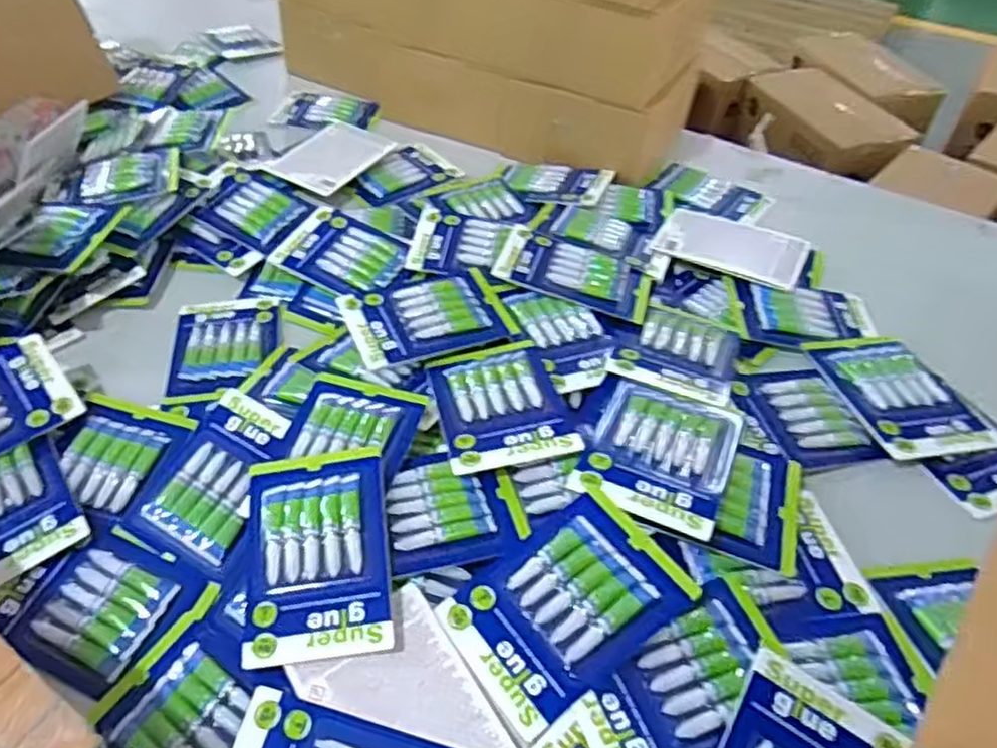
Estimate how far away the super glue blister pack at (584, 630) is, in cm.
56.4
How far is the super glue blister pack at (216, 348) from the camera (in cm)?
80.8
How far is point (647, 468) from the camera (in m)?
0.640
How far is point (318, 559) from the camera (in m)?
0.586
